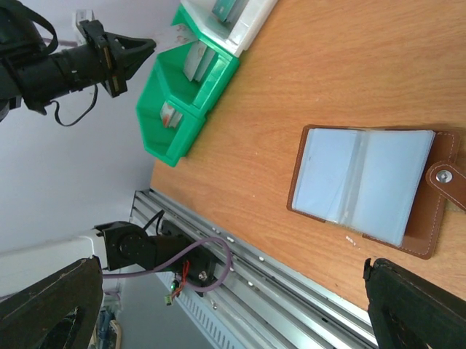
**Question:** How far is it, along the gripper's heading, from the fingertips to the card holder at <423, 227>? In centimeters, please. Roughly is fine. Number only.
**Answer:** 11

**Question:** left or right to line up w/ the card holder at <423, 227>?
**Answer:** right

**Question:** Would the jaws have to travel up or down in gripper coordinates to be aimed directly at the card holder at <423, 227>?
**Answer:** down

